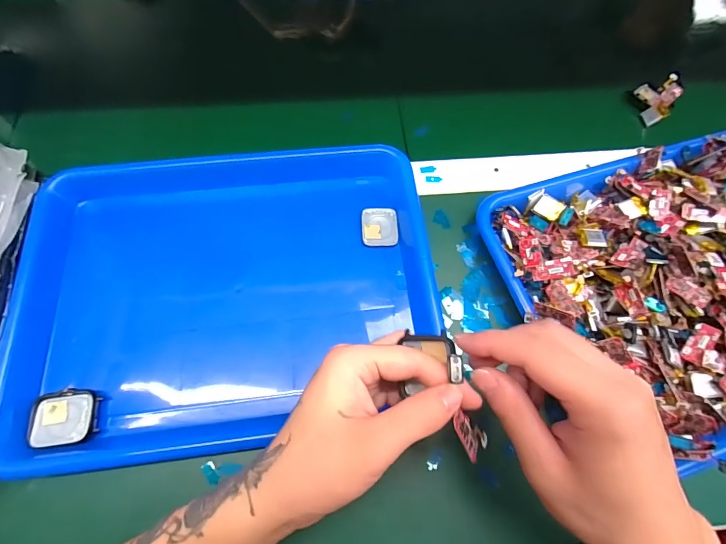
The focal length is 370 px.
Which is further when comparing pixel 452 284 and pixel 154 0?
pixel 154 0

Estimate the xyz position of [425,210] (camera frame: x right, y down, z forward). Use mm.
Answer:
(61, -60, 361)

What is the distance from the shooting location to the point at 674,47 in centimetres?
99.3

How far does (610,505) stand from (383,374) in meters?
0.12

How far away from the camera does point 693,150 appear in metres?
0.36

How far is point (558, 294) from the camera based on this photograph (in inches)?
11.62

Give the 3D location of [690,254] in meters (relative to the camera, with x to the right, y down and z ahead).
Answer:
(0.262, -0.014, 0.296)

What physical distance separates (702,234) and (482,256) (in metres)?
0.19

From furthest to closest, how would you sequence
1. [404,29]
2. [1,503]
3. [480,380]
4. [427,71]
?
[427,71] → [404,29] → [1,503] → [480,380]

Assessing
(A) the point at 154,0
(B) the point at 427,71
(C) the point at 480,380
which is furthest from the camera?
(B) the point at 427,71

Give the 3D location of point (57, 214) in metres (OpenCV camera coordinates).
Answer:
(-0.268, -0.051, 0.325)

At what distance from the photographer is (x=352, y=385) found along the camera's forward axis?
198mm

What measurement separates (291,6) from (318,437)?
0.94 m

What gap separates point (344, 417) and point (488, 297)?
191 mm

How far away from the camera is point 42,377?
0.29 m

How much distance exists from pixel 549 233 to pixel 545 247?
26 millimetres

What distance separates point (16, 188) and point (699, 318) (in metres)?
0.56

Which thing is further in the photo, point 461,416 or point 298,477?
point 461,416

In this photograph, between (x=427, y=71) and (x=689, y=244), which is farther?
(x=427, y=71)

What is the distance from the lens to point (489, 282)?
1.098 feet

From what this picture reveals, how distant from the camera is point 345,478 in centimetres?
18.1

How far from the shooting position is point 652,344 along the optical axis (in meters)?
0.28

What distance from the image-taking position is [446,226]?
0.36m
